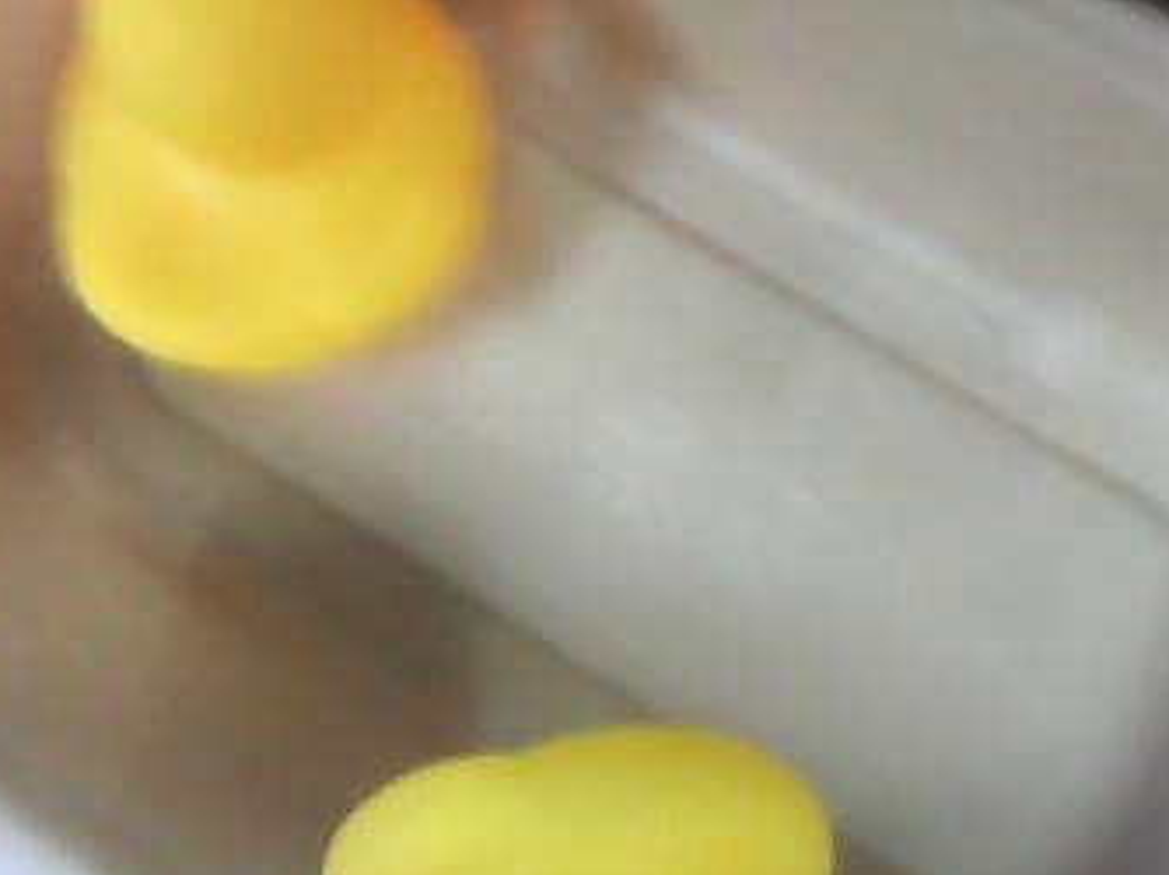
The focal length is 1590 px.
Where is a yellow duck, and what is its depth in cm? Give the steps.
Pixel: (274, 110)
Edges: (57, 120), (488, 120)
Size in the image = 488 - 57 = 431 px
Real size ≈ 4.3 cm
Depth = focal length * real size / size in the image = 1590 * 4.3 / 431 = 15.9 cm
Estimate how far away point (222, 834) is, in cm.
18.3
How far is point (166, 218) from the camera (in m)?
0.16
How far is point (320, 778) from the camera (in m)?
0.18
